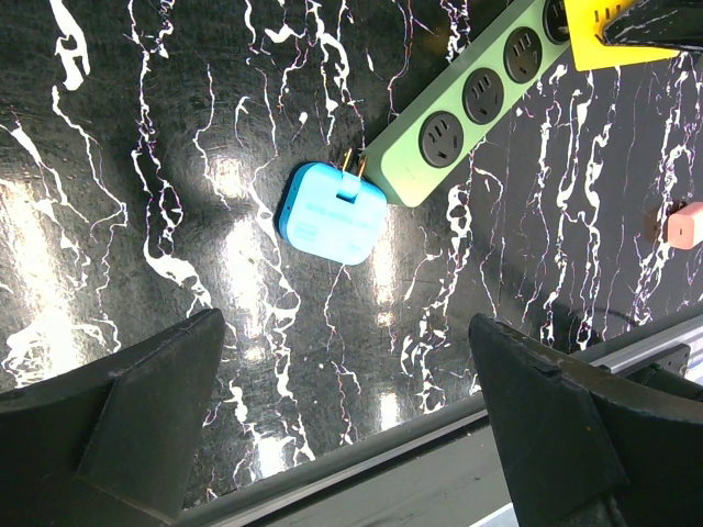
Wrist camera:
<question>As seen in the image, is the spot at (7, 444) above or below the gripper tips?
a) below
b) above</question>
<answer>a)</answer>
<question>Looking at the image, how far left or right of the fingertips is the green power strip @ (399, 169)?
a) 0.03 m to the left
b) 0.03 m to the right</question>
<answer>b)</answer>
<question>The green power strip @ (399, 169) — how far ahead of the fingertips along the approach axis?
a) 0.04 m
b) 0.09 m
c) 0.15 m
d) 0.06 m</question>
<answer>c)</answer>
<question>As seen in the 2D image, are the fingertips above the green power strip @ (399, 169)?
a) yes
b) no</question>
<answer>b)</answer>
